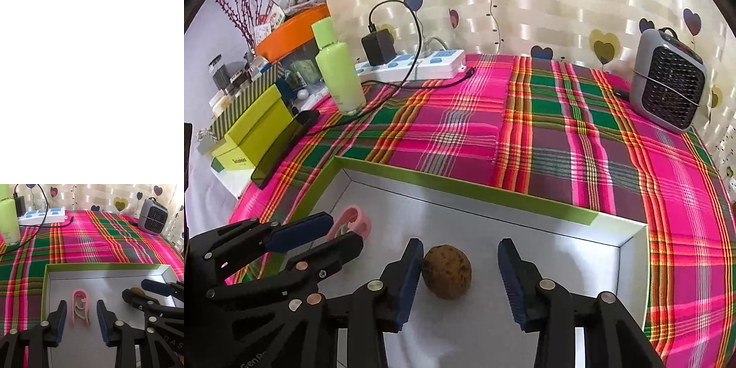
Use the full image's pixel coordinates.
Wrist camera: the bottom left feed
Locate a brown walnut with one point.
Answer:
[137, 291]

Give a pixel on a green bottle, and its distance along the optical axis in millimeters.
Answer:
(7,216), 136 millimeters

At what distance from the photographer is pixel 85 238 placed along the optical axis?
23.8 cm

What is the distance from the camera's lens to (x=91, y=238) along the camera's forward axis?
24.6 centimetres

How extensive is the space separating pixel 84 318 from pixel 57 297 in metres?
0.049

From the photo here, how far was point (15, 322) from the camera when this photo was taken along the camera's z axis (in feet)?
0.347

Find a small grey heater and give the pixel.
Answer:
(153,216)

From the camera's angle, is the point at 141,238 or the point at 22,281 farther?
the point at 141,238

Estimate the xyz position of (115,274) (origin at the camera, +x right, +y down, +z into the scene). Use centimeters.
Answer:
(3.9, -0.3, 17.4)

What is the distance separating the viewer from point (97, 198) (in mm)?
367

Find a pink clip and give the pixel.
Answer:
(80, 310)

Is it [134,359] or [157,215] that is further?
[157,215]

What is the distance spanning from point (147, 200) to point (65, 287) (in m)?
0.381

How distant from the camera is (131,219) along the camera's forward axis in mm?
407

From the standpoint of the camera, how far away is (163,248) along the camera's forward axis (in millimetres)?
304

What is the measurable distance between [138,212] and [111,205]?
148 millimetres

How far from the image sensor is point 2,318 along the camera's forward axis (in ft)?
0.336

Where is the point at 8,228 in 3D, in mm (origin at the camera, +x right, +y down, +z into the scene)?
(-172, -102, 156)

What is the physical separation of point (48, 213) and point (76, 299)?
0.893 feet

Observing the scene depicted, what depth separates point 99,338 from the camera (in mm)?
118

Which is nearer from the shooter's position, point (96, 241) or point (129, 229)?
point (96, 241)
